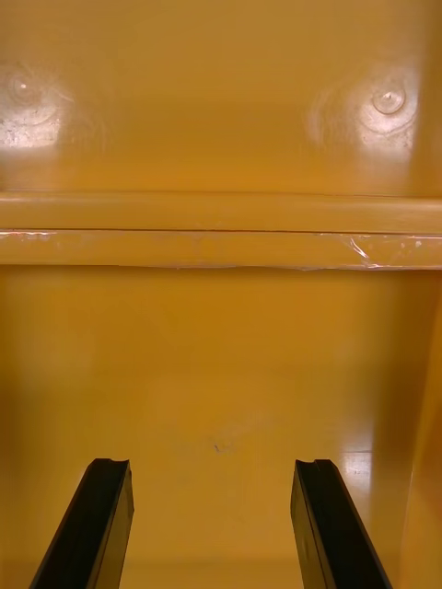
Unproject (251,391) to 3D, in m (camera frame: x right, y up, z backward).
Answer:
(0.026, -0.065, -0.243)

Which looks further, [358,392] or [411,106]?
[358,392]

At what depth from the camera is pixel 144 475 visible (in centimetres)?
25.3

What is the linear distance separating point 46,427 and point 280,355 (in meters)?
0.17

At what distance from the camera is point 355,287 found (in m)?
0.23

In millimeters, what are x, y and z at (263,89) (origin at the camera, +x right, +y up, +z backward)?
(29, 117, -206)

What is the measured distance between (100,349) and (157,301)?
4.9cm

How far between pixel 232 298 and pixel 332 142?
0.11 m

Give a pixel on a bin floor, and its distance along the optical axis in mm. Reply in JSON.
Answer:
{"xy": [222, 369], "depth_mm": 239}

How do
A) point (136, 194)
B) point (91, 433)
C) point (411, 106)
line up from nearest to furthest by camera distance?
point (136, 194) < point (411, 106) < point (91, 433)

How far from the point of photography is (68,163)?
21.1 centimetres

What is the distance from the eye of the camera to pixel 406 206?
158mm

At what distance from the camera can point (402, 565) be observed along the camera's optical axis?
276mm

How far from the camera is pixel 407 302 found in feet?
0.77

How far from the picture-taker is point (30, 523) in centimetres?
25.9

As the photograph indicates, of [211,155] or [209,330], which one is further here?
[209,330]

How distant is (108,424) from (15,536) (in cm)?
11.5

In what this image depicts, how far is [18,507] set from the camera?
256 mm
